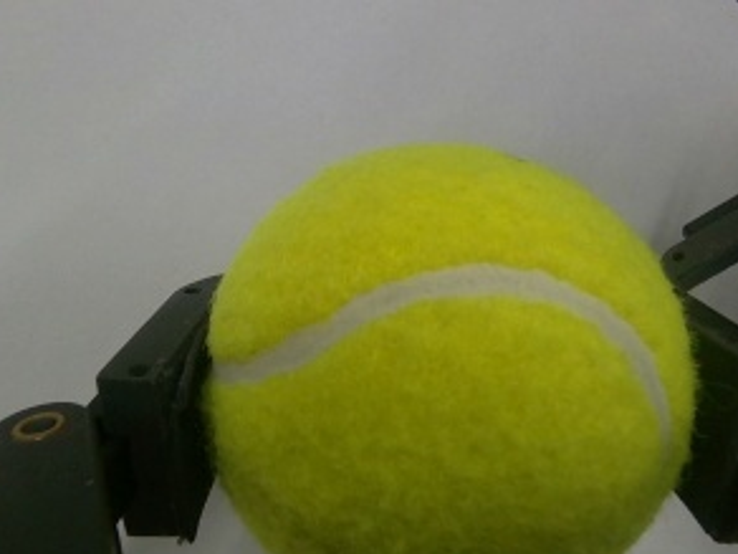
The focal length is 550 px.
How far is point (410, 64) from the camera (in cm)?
19.4
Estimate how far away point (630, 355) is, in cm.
6.3
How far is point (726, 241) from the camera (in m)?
0.137
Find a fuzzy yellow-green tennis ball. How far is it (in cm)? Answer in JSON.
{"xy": [451, 390], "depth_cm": 5.9}
